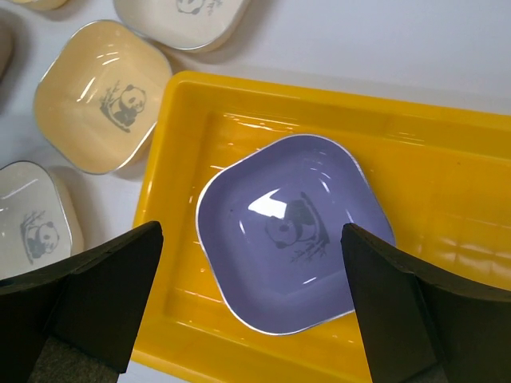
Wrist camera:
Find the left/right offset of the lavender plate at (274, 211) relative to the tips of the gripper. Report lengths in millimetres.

Just about 16mm to the right.

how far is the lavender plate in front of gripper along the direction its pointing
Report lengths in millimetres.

91mm along the approach axis.

